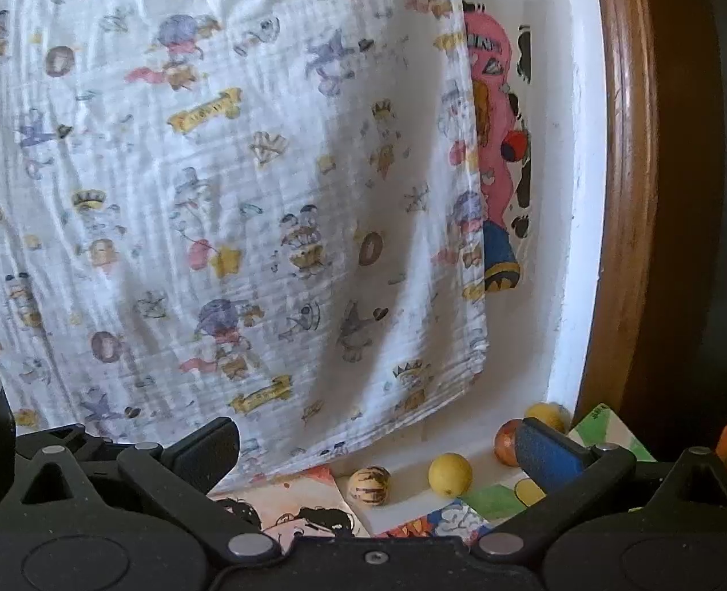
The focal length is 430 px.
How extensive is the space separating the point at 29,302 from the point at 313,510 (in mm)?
412

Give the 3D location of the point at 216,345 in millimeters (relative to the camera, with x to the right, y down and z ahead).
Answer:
(-149, 50, 413)

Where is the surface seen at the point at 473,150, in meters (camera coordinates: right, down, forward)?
(0.122, -0.164, 0.451)

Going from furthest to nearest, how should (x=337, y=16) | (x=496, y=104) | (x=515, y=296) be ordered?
(x=515, y=296) → (x=496, y=104) → (x=337, y=16)

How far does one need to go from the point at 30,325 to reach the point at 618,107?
28.41 inches

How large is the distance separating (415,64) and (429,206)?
16.1cm

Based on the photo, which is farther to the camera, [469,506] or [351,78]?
[469,506]

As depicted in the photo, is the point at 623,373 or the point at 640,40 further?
the point at 623,373

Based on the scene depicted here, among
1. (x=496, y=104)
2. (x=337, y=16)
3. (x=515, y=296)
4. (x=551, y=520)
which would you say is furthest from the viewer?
(x=515, y=296)

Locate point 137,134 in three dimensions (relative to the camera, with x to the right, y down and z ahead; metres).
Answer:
(-0.213, -0.154, 0.344)

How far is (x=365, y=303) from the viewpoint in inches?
18.86

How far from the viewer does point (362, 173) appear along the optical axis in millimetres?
412

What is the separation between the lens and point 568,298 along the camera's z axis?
0.583 meters

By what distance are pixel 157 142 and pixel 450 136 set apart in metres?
0.304

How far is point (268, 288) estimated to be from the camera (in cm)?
41.2

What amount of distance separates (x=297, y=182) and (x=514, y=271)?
31.5cm

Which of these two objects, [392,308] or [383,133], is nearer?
[383,133]

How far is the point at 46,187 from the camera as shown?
1.066 ft

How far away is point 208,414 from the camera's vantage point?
429 millimetres

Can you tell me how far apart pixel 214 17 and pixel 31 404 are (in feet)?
1.485

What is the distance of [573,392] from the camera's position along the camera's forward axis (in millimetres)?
582

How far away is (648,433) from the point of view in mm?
550

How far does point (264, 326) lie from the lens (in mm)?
422
